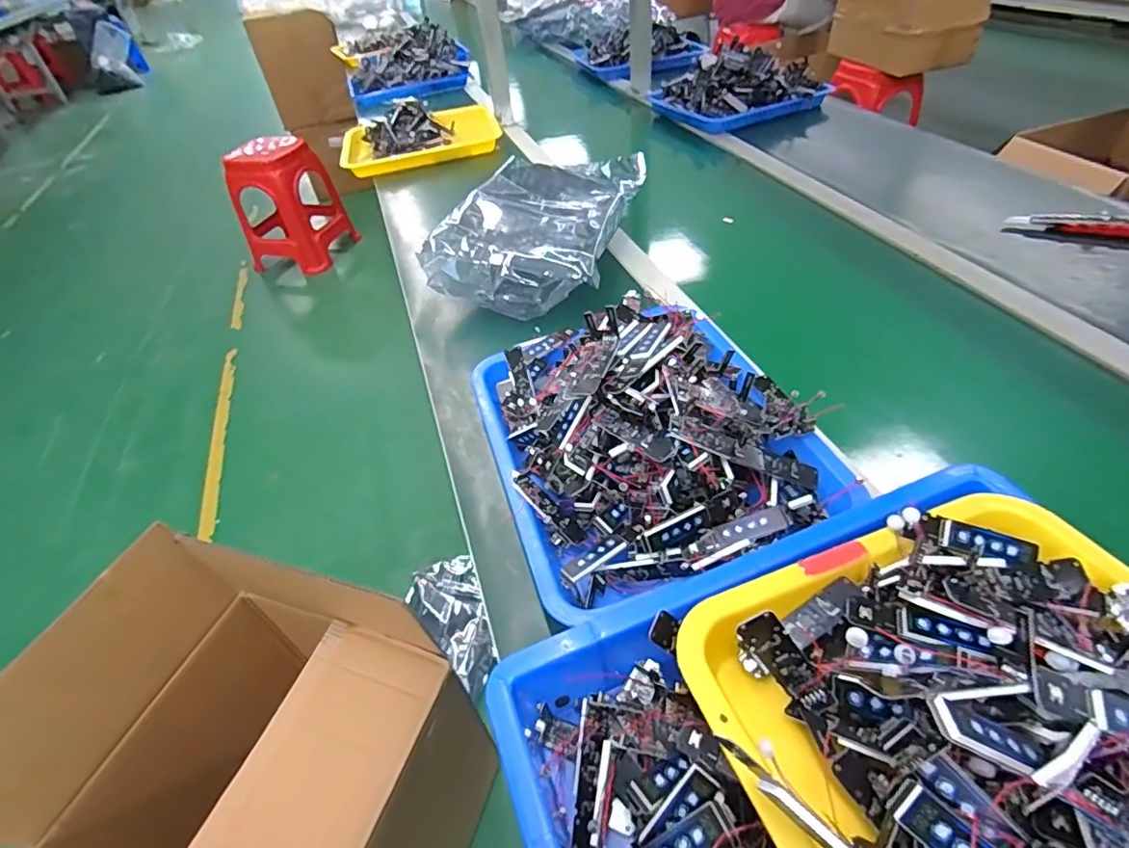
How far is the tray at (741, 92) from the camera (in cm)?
119.1
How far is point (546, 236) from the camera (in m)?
0.755
